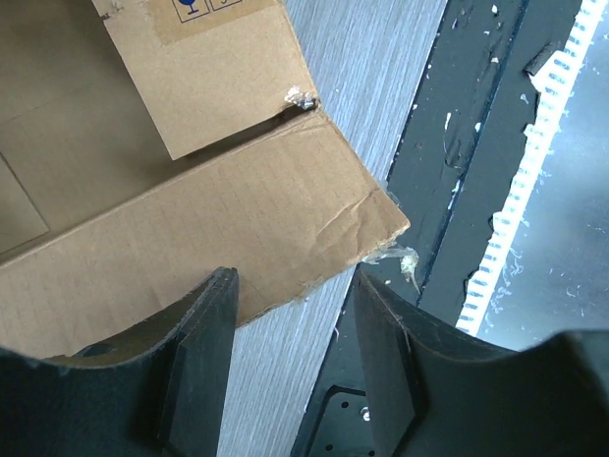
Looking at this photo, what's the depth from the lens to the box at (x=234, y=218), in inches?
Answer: 6.7
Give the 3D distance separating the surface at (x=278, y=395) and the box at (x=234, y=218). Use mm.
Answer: 193
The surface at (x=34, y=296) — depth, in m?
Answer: 0.168
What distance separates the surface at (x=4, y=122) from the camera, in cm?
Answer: 23.2
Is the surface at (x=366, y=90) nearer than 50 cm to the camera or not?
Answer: Yep.
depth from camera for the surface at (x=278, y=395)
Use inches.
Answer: 12.0
